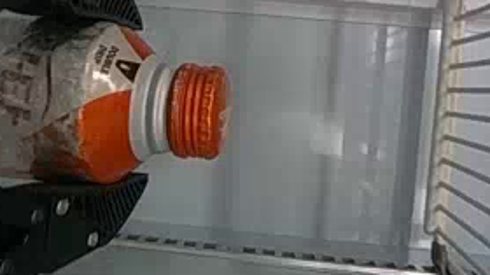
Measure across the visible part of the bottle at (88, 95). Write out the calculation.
True size ≈ 5.6 cm
Opposite edges: (82, 177), (94, 25)
Apparent size = sqrt((94 - 82)^2 + (177 - 25)^2) = 152 px
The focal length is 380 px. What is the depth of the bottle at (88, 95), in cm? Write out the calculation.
Distance = focal length * true size / apparent size = 380 * 5.6 / 152 = 14.0 cm
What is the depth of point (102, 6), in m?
0.144
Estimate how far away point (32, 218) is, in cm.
11.2
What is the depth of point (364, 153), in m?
0.303
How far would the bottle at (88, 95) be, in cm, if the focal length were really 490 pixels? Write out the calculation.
Distance = focal length * true size / apparent size = 490 * 5.6 / 152 = 18.1 cm
